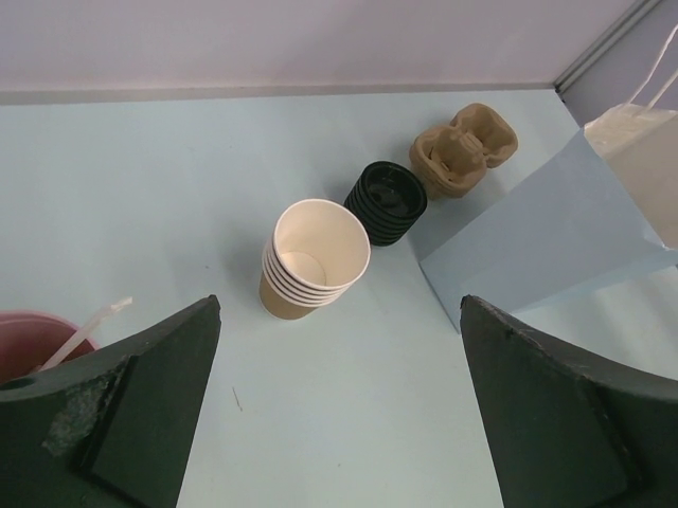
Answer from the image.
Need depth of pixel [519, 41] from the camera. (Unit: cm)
around 77.4 cm

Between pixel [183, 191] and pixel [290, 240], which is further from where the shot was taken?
pixel [183, 191]

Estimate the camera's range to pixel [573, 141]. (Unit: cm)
around 36.1 cm

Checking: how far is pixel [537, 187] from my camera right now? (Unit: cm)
around 39.6 cm

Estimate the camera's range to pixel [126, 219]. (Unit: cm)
around 44.9 cm

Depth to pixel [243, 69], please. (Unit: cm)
around 57.8 cm

